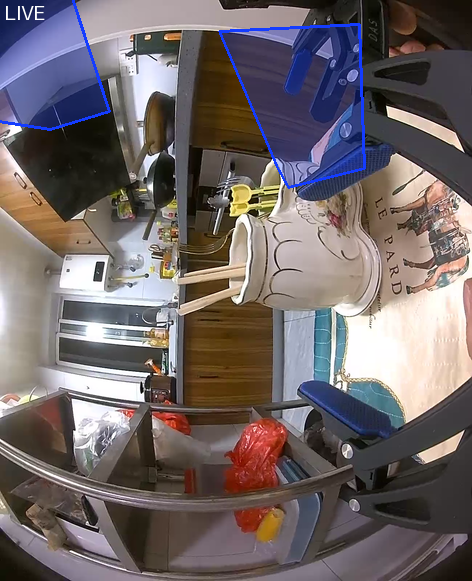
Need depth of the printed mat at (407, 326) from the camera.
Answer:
approximately 16.6 cm
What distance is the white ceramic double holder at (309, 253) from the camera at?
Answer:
approximately 17.4 cm
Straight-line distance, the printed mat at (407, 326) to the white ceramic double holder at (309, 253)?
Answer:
approximately 12.1 cm
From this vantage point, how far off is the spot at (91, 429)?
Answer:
approximately 38.7 cm
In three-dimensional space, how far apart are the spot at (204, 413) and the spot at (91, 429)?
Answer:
approximately 46.0 cm
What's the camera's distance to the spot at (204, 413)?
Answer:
approximately 76.4 cm
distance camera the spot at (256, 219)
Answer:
approximately 18.7 cm
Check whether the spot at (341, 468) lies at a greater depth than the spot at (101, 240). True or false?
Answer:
false
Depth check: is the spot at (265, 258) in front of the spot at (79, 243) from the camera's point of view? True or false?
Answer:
true
